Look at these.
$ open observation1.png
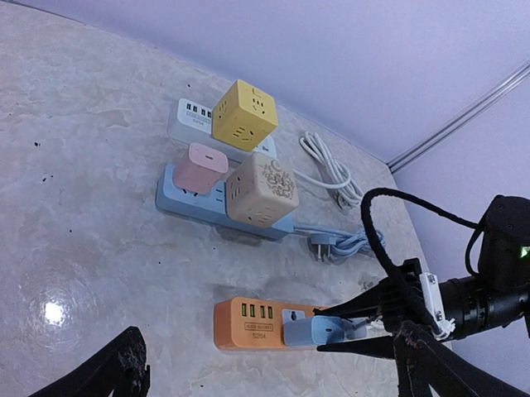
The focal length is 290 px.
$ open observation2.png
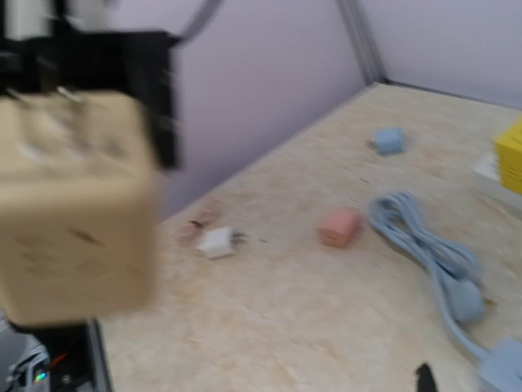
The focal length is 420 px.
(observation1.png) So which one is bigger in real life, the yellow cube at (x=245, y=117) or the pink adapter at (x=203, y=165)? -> the yellow cube
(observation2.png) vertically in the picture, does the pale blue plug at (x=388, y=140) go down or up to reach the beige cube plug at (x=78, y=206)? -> down
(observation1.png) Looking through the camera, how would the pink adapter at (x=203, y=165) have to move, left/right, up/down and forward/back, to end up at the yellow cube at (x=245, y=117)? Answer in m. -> 0.034 metres to the right, 0.063 metres up and 0.064 metres forward
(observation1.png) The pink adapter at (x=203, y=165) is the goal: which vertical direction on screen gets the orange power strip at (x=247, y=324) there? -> up
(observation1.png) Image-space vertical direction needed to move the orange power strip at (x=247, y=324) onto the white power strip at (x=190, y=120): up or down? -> up
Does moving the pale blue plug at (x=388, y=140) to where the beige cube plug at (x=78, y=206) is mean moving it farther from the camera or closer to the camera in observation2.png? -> closer
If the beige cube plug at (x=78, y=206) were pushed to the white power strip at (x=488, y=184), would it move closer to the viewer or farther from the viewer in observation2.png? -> farther
